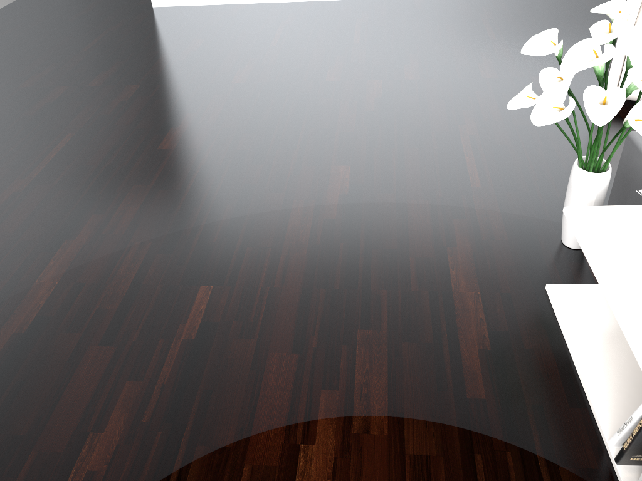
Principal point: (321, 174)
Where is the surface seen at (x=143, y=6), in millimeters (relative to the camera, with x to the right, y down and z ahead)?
(-1442, -1362, 4478)

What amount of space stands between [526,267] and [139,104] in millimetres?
2130

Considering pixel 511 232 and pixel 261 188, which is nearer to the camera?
pixel 511 232

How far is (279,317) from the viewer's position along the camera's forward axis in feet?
5.45

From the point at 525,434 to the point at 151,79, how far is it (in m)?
2.68

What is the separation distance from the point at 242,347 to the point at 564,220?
109cm

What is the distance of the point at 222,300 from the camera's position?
5.69 ft

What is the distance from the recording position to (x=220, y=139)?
2.59 meters

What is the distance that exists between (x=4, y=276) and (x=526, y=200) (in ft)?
6.16

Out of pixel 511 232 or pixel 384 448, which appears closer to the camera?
pixel 384 448

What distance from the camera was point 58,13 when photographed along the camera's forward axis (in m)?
4.48

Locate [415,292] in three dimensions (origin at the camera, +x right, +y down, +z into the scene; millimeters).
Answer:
(292, 365, 1709)

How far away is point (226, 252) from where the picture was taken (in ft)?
6.30

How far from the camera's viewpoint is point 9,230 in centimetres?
211

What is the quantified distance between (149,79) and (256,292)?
1.92 meters

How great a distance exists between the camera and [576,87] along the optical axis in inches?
110

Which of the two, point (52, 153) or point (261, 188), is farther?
point (52, 153)

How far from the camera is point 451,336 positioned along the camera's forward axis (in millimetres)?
1563

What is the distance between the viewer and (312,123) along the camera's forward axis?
265 cm

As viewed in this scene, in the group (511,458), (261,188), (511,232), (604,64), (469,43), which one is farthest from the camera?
(469,43)

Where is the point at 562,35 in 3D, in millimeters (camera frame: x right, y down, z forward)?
(1476, -849, 3371)

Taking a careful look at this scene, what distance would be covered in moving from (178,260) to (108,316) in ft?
0.96

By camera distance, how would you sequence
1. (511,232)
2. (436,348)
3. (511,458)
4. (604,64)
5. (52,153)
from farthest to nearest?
(52,153)
(511,232)
(436,348)
(604,64)
(511,458)
